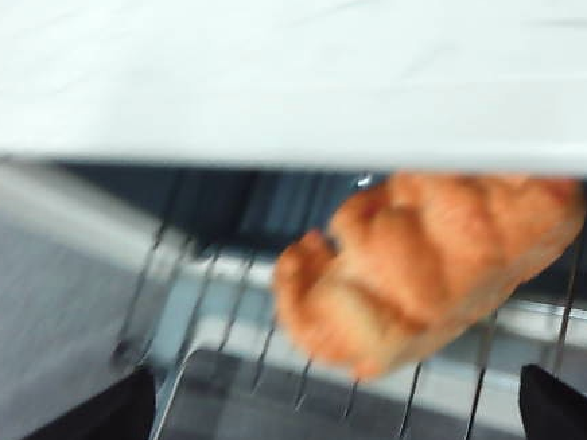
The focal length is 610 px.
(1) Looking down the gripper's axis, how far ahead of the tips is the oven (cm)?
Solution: 1.4 centimeters
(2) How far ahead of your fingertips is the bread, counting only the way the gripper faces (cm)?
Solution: 6.2 centimeters
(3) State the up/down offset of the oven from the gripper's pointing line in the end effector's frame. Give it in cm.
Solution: 6.6 centimeters up
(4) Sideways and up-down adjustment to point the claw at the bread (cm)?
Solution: 2.6 centimeters right, 0.0 centimeters up
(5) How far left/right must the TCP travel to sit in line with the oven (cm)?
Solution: 0.3 centimeters left
